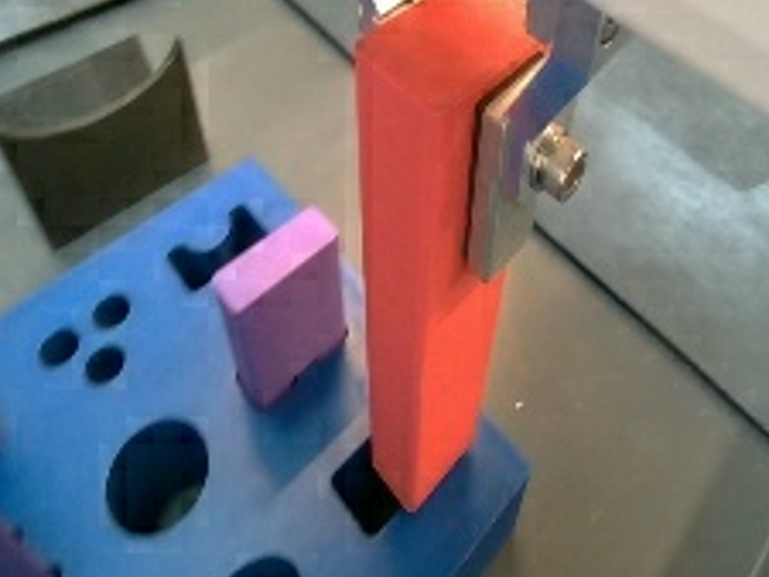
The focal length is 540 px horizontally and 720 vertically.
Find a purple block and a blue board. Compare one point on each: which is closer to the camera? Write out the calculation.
Purple block: at (278, 298), depth ≈ 22.4 cm
Blue board: at (114, 401), depth ≈ 24.8 cm
Compare the depths: 22.4 < 24.8
Answer: purple block
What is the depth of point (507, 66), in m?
0.116
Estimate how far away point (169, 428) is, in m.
0.248
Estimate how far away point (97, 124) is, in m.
0.347
